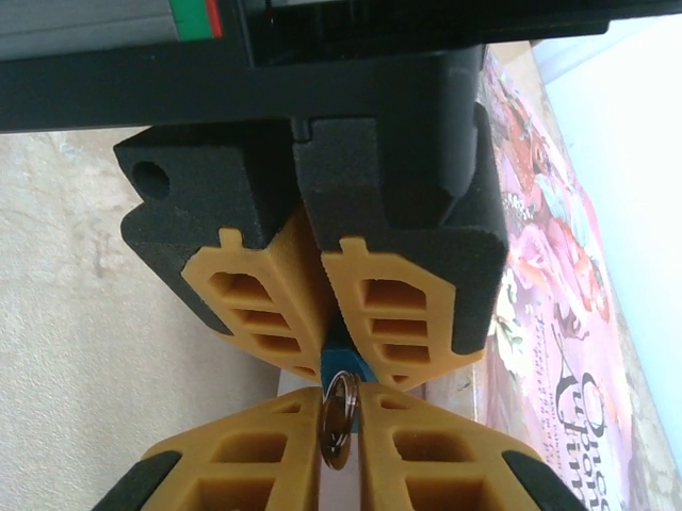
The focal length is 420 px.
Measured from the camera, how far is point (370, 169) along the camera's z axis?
1.78 inches

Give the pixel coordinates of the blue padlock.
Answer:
(343, 359)

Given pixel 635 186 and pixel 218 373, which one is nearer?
pixel 218 373

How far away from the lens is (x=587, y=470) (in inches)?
6.98

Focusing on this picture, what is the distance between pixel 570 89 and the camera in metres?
0.57

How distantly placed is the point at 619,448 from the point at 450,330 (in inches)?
7.61

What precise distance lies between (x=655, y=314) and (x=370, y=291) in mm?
602

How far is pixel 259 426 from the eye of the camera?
0.238 ft

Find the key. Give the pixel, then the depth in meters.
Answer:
(338, 429), 0.079 meters

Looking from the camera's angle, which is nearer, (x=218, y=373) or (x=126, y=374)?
(x=126, y=374)

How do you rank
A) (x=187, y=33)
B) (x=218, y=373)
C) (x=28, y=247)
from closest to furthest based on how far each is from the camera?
(x=187, y=33)
(x=28, y=247)
(x=218, y=373)

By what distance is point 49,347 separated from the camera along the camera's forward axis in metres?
0.14

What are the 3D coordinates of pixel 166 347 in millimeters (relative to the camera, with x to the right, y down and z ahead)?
(-70, 37, 165)

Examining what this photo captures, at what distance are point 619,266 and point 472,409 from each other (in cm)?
55.0

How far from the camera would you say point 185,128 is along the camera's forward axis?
2.16 inches

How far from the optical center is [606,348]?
22.4cm

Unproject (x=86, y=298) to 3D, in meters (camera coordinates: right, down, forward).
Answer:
(-0.094, 0.016, 0.152)

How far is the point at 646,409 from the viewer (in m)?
0.46

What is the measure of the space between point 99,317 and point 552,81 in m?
0.64
